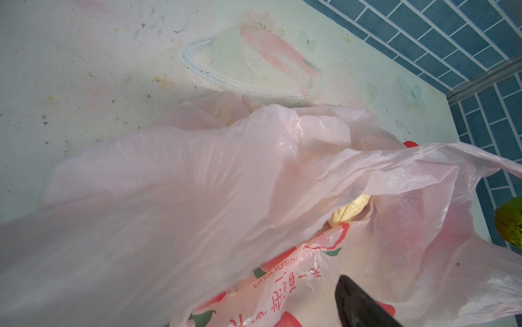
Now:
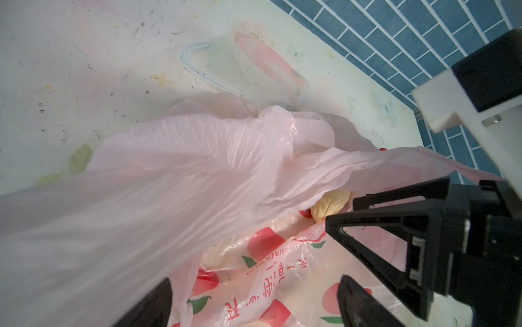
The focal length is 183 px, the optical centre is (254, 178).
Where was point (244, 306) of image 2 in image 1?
[250, 323]
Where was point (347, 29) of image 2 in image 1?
[367, 8]
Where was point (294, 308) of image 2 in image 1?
[307, 321]
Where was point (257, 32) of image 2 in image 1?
[264, 21]
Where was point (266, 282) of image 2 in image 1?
[274, 296]
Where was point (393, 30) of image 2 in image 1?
[421, 4]
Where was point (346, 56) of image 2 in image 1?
[365, 39]
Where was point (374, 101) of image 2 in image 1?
[398, 88]
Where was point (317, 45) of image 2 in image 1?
[332, 29]
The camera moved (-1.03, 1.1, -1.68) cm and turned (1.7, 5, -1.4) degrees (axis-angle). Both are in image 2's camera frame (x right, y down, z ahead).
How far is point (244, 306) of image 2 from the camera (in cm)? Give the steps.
Same point in image 1: (250, 323)
Lens distortion: small, but non-square pixels can throw off triangulation
Depth ≈ 17.1 cm
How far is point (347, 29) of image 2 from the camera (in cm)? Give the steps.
Same point in image 1: (367, 8)
Lens distortion: small, but non-square pixels can throw off triangulation
Depth ≈ 50.5 cm
